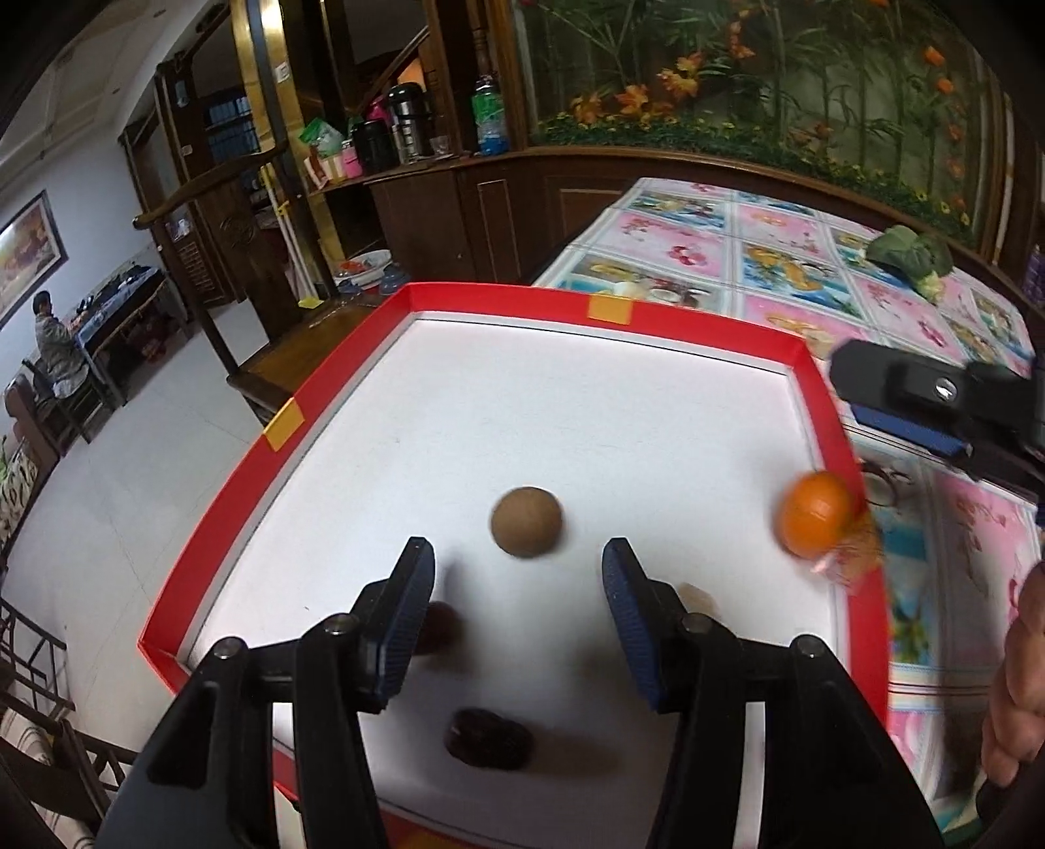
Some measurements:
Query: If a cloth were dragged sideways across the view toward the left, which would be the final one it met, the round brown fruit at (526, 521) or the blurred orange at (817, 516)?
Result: the round brown fruit
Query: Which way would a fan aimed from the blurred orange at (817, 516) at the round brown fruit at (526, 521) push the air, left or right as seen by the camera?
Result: left
